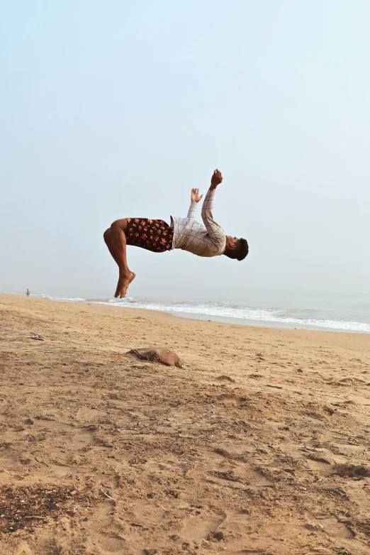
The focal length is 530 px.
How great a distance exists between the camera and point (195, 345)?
44.6ft

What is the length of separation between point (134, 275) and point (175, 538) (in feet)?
8.69

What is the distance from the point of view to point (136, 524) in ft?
11.3

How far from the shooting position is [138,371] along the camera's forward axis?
7891 millimetres

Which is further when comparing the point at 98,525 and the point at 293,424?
the point at 293,424

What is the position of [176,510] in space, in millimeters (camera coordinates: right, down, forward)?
(-62, 1628, 3678)

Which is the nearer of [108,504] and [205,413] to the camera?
[108,504]

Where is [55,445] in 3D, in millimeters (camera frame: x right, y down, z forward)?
(-1189, 1541, 4836)

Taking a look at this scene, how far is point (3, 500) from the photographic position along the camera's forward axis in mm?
3678

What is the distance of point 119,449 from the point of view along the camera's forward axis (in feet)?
15.7

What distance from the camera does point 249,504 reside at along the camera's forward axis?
3793 mm

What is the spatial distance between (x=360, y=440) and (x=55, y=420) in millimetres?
3173

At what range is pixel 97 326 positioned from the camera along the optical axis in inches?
652

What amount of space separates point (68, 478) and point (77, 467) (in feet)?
0.80

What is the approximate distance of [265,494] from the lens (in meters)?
3.97

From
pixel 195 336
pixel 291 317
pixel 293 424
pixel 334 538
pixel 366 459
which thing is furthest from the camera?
pixel 291 317

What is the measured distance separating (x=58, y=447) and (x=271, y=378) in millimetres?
5144

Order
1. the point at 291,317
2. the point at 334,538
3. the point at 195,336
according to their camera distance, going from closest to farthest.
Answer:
the point at 334,538
the point at 195,336
the point at 291,317

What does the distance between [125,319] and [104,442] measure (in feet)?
52.4

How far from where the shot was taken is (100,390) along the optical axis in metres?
6.79

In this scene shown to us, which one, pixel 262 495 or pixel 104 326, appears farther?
pixel 104 326

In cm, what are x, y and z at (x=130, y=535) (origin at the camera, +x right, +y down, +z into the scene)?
(-35, 162, 331)

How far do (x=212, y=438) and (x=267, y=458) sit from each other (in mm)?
644
